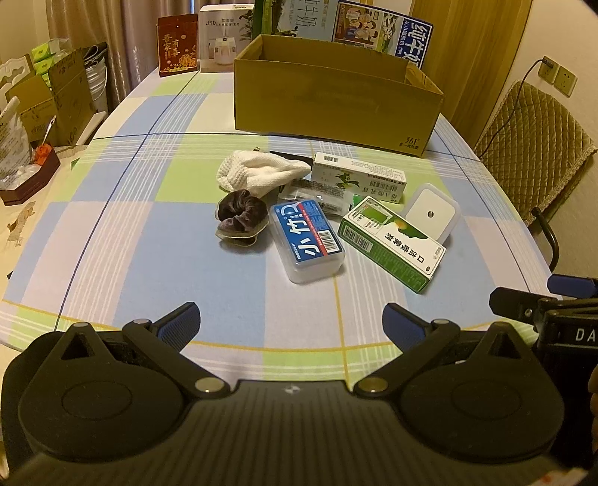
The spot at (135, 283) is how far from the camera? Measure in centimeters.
24.9 centimeters
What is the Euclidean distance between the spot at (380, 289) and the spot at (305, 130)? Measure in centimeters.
28.8 centimeters
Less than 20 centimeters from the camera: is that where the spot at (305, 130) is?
nope
